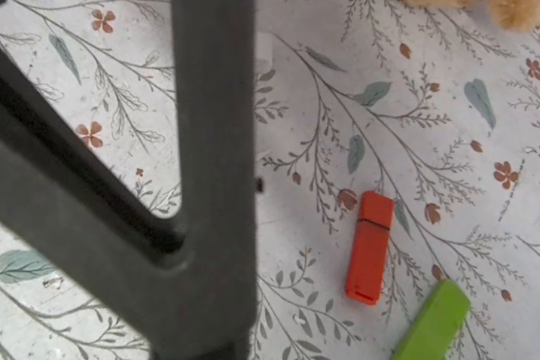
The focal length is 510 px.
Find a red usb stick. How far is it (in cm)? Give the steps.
Position in the image: (376, 208)
Opposite edges: (361, 301), (377, 193)
Apparent size = √((377 - 361)² + (301 - 193)²) = 109 px
Real size ≈ 5.6 cm
Distance from the camera = focal length · real size / apparent size = 510 · 5.6 / 109 = 26.2 cm
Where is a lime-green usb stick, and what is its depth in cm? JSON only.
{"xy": [426, 343], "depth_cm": 25.9}
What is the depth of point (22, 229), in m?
0.07
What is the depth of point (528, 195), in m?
0.31
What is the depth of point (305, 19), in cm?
30.8
